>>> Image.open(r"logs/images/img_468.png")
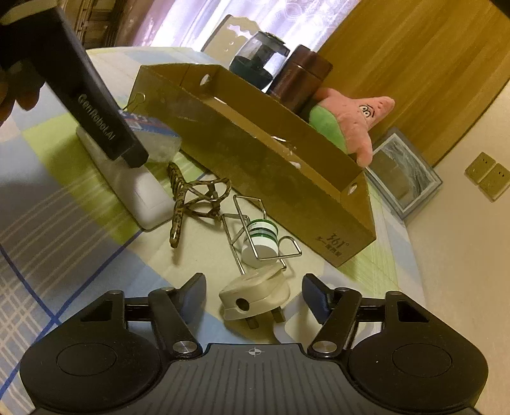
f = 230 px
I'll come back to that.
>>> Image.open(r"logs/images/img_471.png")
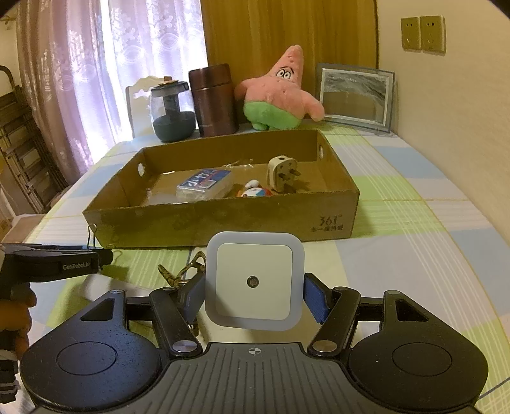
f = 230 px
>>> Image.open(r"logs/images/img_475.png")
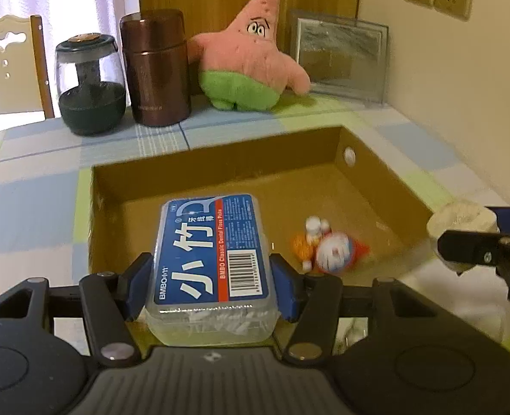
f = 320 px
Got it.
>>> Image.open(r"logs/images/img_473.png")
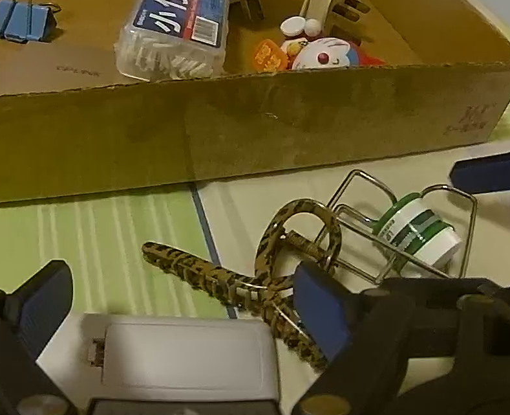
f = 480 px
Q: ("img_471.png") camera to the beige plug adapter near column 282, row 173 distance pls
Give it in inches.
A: 13.3
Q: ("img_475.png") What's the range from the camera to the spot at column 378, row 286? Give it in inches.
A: 3.6
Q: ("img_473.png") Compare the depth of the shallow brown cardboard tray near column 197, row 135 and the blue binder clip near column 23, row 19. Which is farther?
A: blue binder clip
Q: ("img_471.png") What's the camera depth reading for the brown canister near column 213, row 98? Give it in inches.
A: 21.3
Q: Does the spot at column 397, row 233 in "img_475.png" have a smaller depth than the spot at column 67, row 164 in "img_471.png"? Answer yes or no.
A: yes
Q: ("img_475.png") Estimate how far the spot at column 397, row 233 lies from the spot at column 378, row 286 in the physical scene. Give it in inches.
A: 12.3
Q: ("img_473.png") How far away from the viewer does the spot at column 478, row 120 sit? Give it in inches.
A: 10.6
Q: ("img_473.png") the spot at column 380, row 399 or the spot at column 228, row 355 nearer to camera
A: spot at column 380, row 399
